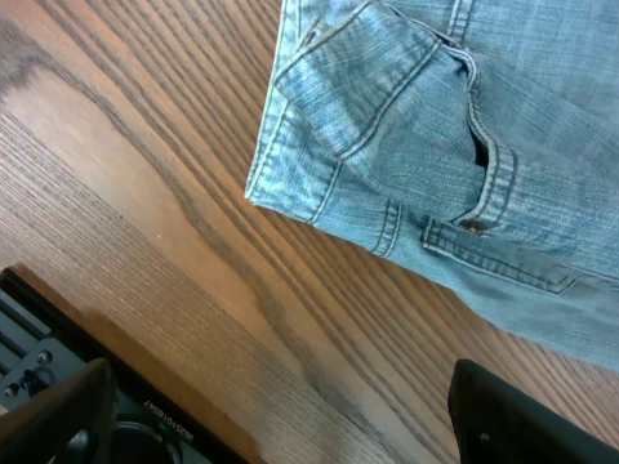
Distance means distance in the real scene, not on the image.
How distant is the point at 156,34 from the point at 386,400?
288mm

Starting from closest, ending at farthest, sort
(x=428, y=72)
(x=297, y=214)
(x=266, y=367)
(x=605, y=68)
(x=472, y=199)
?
(x=472, y=199) → (x=428, y=72) → (x=297, y=214) → (x=605, y=68) → (x=266, y=367)

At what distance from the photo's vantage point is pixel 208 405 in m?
0.31

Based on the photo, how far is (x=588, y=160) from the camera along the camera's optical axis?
26.0 cm

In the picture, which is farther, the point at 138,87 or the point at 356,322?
the point at 356,322

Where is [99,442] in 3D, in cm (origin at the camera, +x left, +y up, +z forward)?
(4.4, -4.5, 8.6)

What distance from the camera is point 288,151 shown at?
0.21m

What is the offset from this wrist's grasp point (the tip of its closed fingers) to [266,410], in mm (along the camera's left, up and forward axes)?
(26, -99, 216)

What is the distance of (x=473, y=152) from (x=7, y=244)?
285 millimetres

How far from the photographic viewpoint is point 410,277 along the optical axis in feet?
0.93

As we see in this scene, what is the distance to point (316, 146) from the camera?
0.696ft

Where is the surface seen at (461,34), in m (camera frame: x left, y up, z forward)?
(-0.085, 0.112, 0.240)

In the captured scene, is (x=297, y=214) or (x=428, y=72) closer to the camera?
(x=428, y=72)

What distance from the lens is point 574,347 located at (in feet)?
0.96

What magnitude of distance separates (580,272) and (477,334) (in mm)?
141

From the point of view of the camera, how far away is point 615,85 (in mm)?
253

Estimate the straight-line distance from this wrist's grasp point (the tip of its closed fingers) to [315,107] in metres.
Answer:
0.10

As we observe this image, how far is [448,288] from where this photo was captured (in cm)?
26.1

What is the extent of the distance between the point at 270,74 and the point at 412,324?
7.43 inches

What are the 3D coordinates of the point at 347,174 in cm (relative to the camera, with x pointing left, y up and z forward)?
(-1.9, 3.0, 21.8)

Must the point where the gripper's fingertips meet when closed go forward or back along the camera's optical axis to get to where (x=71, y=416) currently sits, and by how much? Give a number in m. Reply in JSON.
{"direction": "back", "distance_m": 0.021}

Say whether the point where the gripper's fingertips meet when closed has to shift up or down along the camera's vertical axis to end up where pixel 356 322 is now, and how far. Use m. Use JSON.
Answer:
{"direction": "down", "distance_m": 0.029}

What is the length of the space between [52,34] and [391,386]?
1.037 ft

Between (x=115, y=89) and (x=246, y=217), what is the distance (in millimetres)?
109

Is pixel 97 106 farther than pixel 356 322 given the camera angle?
No

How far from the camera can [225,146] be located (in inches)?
9.95

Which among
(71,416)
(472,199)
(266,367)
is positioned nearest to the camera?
(71,416)
